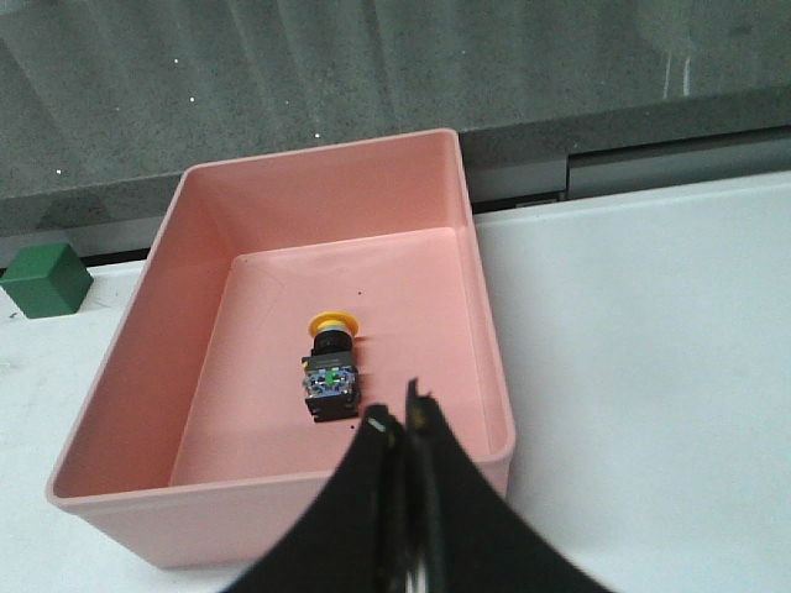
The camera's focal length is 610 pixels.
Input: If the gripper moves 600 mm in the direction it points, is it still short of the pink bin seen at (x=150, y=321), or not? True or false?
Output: false
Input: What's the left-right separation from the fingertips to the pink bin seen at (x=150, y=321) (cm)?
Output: left by 17.3 cm
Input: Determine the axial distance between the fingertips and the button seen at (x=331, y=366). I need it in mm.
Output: 285 mm
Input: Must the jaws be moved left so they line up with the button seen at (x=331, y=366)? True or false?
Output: true
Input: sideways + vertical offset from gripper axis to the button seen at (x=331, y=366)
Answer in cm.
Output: left by 4.8 cm / down by 13.6 cm
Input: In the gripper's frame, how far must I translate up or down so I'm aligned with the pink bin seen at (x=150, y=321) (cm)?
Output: down by 10.4 cm
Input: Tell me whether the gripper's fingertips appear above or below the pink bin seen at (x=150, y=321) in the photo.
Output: below
